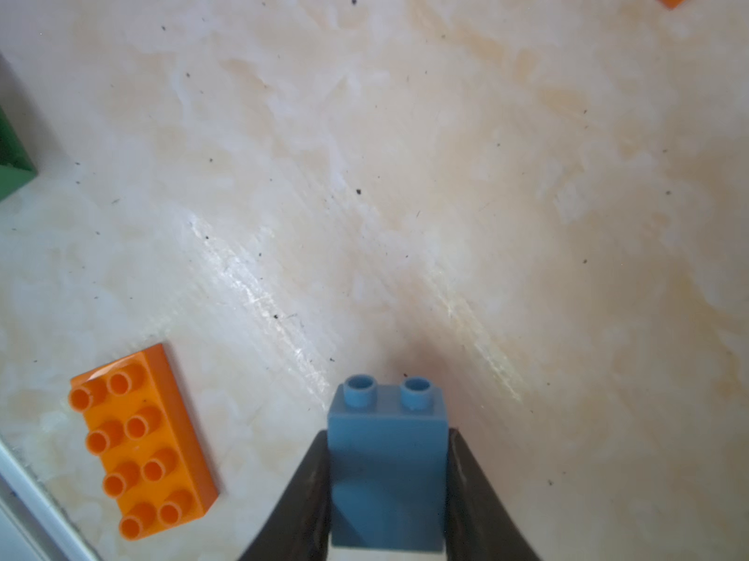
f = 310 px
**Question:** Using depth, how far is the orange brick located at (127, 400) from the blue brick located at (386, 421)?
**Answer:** 0.104m.

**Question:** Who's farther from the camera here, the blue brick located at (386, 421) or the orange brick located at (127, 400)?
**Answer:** The orange brick.

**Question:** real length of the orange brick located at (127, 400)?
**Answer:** 0.061m.

